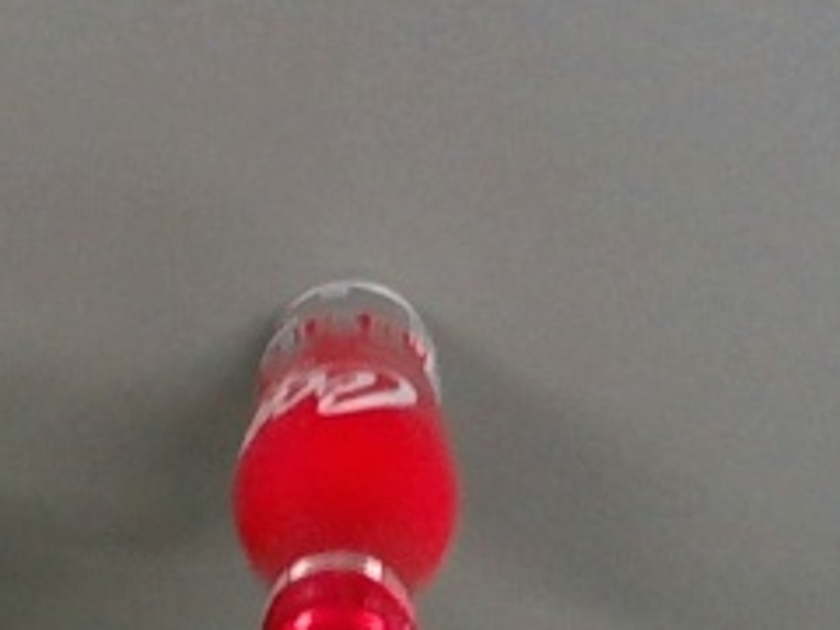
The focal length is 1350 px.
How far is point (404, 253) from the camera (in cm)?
40.7
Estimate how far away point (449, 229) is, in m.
0.404
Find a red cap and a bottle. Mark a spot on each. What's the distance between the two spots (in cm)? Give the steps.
Red cap: at (337, 610), depth ≈ 24.0 cm
Bottle: at (348, 484), depth ≈ 28.4 cm
Gap in the image plane ≈ 1.8 cm
Depth gap = 28.4 - 24.0 = 4.4 cm
Straight-line distance = √(gap in the image plane² + depth gap²) = √(1.8² + 4.4²) = 4.8 cm
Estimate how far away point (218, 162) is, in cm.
40.2
